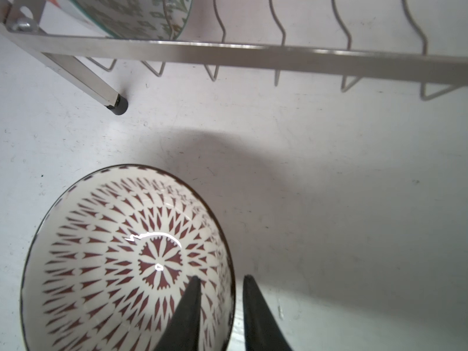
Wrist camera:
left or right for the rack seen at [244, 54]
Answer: right
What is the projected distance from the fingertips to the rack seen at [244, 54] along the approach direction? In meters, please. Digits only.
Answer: 0.027
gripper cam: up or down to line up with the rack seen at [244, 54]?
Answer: up
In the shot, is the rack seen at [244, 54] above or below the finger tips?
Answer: above
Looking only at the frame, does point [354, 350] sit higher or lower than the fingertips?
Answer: lower
